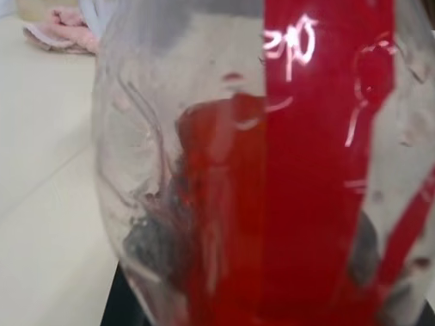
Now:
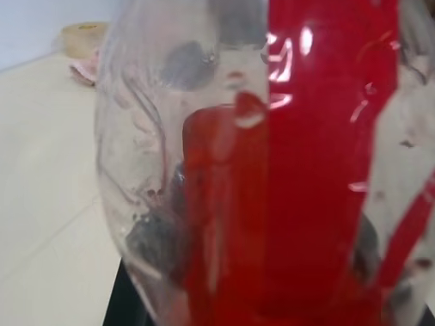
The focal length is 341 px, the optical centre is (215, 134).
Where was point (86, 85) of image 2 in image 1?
[43, 50]
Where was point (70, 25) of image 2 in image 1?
out of view
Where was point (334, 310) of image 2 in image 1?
on the gripper
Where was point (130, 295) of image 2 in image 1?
on the gripper
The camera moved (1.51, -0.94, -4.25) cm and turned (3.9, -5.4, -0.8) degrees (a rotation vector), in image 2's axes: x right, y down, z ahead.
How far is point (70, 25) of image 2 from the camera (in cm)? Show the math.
In image 1: out of view, so can't triangulate
Estimated depth ~ 72.9 cm
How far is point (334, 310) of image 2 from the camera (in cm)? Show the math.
In image 1: it moves with the camera, so can't triangulate
Estimated depth ~ 6.1 cm
